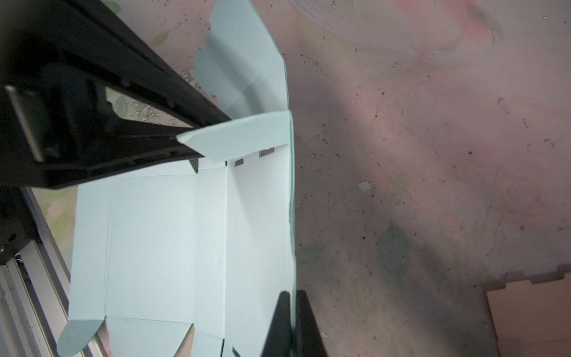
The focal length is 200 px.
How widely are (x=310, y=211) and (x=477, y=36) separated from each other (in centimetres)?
26.1

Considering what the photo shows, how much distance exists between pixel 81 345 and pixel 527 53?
537mm

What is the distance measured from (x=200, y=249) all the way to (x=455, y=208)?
245mm

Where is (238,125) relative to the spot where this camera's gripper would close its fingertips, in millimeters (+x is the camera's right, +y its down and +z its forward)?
(-22, -76, -6)

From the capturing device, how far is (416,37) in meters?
0.233

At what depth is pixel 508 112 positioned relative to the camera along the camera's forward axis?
203mm

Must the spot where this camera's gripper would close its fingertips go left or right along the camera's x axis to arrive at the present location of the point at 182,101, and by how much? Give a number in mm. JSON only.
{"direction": "left", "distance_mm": 44}

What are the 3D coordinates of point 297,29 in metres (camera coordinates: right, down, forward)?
(0.009, -0.188, 0.256)

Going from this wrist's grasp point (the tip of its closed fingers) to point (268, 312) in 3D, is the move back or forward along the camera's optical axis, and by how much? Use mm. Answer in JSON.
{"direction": "forward", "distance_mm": 19}

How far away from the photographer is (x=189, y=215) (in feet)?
0.658

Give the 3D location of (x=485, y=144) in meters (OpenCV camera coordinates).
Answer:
(0.194, -0.040, 0.200)

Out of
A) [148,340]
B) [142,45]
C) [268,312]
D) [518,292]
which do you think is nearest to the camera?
[142,45]

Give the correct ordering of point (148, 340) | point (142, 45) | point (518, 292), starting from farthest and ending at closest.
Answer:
point (148, 340) → point (518, 292) → point (142, 45)

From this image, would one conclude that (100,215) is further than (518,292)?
Yes

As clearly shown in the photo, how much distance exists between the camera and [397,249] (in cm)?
19.1

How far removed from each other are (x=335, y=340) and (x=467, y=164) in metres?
0.203

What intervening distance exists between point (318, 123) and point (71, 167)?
19.8 centimetres

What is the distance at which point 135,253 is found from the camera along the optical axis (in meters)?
0.202

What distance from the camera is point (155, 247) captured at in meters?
0.201

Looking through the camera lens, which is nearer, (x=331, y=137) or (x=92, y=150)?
(x=92, y=150)

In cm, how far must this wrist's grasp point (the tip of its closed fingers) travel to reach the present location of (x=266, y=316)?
3.1

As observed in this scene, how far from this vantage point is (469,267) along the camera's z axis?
0.593 ft

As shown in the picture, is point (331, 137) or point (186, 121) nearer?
point (186, 121)

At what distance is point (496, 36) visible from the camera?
221 millimetres

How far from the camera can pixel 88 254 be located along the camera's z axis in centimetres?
20.7

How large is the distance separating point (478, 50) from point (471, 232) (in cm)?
18.7

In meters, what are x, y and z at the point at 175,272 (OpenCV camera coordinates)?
(-0.111, 0.077, 0.195)
